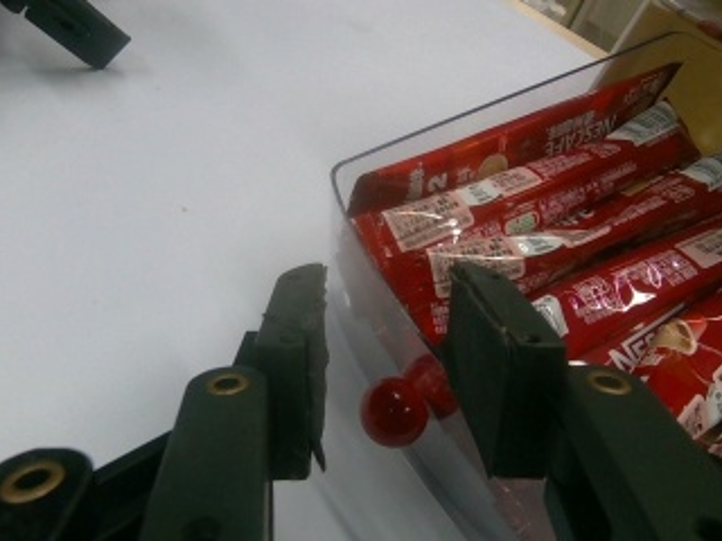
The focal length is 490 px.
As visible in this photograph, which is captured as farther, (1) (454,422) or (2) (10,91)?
(2) (10,91)

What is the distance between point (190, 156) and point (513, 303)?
0.18 metres

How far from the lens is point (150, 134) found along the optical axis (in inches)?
8.70

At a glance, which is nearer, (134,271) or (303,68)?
(134,271)

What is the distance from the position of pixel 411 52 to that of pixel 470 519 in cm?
29.4

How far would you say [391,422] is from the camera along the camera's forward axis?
0.10 meters

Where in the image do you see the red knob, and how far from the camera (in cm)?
(395, 411), 10.0 cm

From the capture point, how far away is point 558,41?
41.0 cm

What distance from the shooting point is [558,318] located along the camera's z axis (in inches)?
5.16

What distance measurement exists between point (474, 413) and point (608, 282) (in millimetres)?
76

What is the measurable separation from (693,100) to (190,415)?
21.7 centimetres

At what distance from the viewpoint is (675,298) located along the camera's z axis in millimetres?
137

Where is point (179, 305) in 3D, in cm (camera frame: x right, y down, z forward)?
(-6.3, 1.2, 16.8)

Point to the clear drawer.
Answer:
[362, 294]

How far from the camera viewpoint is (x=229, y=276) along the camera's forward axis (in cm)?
18.0

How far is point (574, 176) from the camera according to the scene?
16.2cm

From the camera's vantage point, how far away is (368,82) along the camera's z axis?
0.29 m

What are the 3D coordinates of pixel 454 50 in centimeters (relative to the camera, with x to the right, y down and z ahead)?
(6.7, -15.7, 35.2)

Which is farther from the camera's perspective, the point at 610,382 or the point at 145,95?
the point at 145,95
